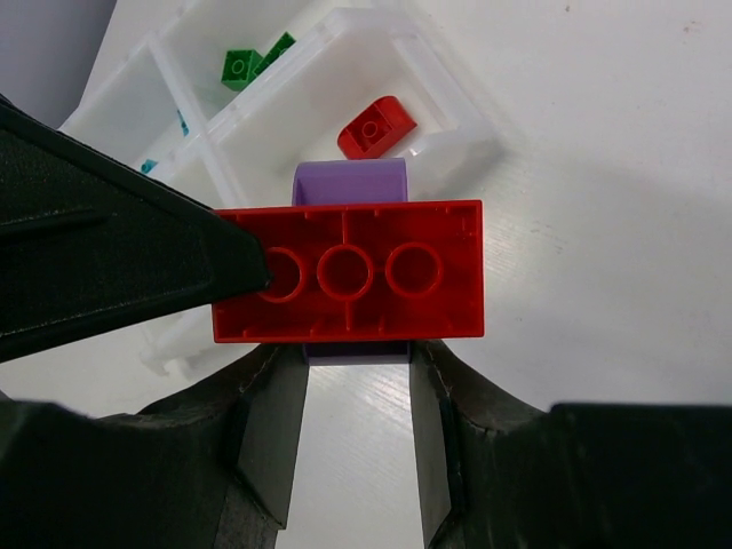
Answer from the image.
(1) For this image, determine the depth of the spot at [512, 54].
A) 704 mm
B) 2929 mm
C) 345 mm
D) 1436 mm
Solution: C) 345 mm
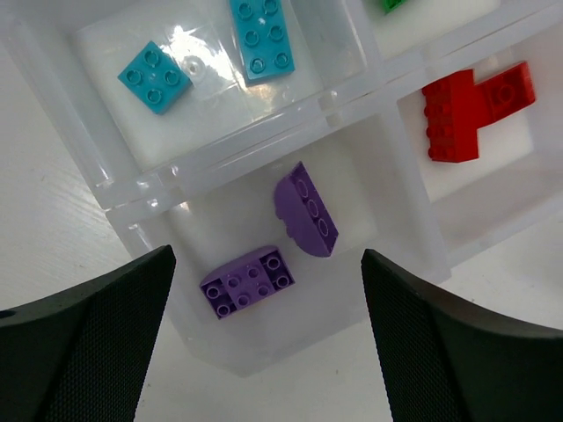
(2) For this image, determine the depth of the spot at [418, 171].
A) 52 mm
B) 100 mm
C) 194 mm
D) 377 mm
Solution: C) 194 mm
